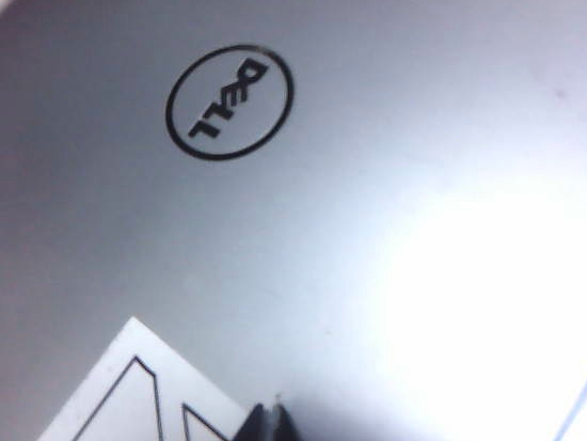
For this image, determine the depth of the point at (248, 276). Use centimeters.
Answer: about 12.9cm
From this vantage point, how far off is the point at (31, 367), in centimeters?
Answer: about 13.7cm
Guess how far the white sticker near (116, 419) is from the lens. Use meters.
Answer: about 0.123m
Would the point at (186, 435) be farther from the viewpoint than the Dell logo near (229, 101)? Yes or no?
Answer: no
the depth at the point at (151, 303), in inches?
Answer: about 5.3in
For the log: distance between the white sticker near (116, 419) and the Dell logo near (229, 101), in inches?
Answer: about 3.8in
